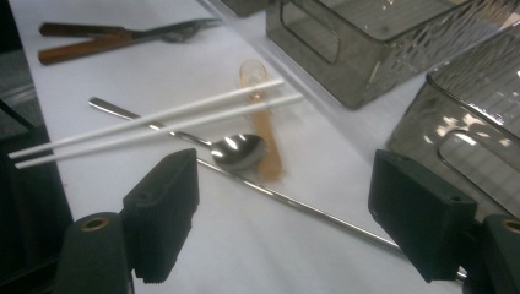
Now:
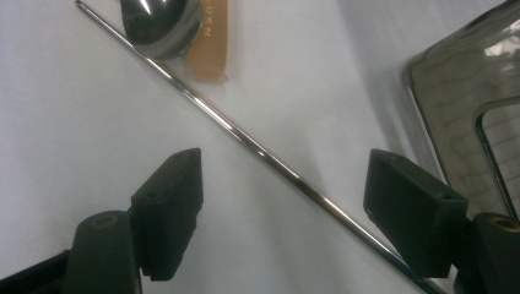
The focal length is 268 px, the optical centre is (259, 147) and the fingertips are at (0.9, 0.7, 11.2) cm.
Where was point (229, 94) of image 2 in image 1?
[287, 185]
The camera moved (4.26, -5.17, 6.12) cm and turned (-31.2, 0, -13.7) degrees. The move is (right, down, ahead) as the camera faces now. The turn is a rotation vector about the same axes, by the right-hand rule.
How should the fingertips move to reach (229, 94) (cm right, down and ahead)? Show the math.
Same point in image 1: (287, 185)
Lens distortion: small
With the camera's turn undone = (287, 185) rotated by (31.2, 0, 13.7) degrees = (297, 40)
Shift in x = 297 − 229 = 68 px
Pixels from centre = 297 − 259 = 38 px
Depth = (focal length × move right − pixels from centre × move ahead) / shift = (268 × 4.26 − 38 × 6.12) / 68 = (1141.68 − 232.56) / 68 = 909.12 / 68 = 13.4 cm
Right of the camera = (x − centre x) × depth / focal length = (229 − 259) × 13.4 / 268 = -1.5 cm
Down from the camera = (y − centre y) × depth / focal length = (94 − 147) × 13.4 / 268 = -2.7 cm
Offset = (right, down, depth) − fingertips = (-1.5, -2.7, 13.4) − (0.9, 0.7, 11.2) = (-2.4, -3.4, 2.2) cm
Between the fingers? no
